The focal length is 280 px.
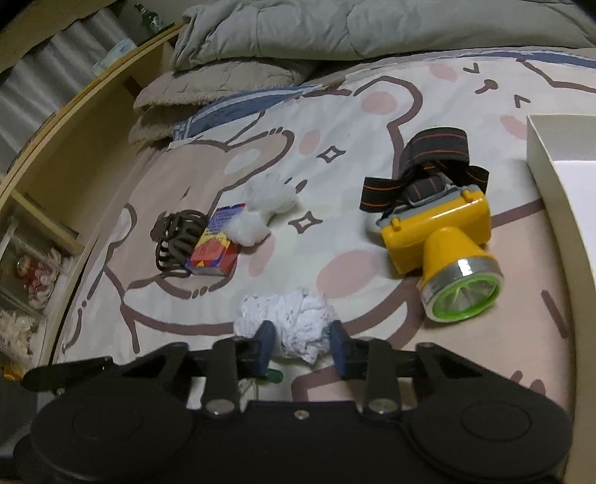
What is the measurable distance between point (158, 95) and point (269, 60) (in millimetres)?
275

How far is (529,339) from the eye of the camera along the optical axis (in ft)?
0.396

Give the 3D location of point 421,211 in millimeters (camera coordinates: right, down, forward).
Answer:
(73, -30, 161)

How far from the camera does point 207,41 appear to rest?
43.2 cm

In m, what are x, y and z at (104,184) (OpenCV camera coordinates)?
(-0.679, -0.253, 0.743)

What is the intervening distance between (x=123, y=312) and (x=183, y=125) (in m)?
0.466

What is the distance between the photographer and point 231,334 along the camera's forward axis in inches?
8.95

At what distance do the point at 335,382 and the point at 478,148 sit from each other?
23.8cm

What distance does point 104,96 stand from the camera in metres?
0.689

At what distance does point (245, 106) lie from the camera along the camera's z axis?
474 mm

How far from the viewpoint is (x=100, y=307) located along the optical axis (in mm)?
338

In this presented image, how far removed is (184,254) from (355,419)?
0.304m

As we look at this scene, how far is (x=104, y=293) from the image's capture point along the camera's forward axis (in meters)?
0.350

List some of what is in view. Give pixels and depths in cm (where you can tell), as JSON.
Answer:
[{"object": "crumpled cloth", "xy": [289, 317], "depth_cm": 16.5}, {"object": "headlamp", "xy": [440, 242], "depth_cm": 14.7}, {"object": "wooden shelf", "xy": [56, 156]}]

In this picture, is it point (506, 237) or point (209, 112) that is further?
point (209, 112)

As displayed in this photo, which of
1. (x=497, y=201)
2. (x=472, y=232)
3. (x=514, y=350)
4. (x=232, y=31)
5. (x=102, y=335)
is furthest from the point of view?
(x=232, y=31)

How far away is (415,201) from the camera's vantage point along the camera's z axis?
0.545ft

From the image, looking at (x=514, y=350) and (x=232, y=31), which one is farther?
(x=232, y=31)
